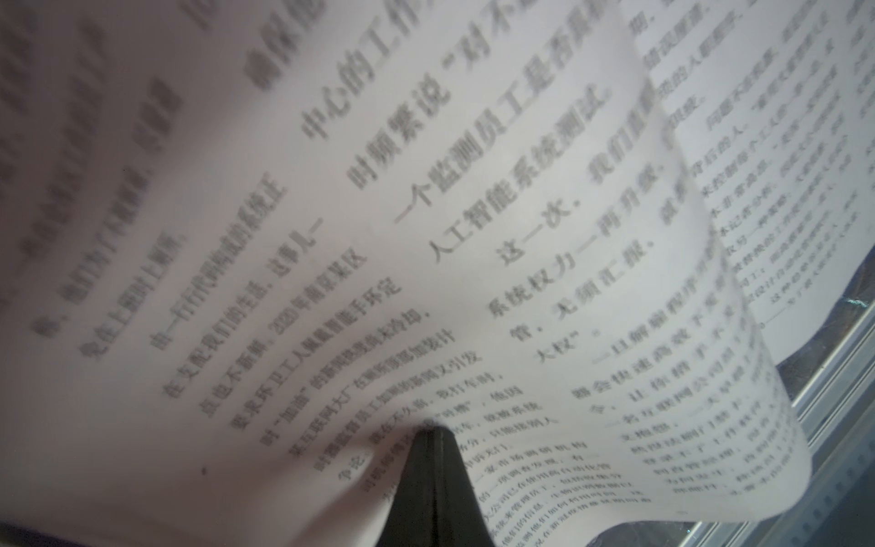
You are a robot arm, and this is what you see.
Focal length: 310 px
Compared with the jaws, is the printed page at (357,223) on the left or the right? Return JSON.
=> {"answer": "left"}
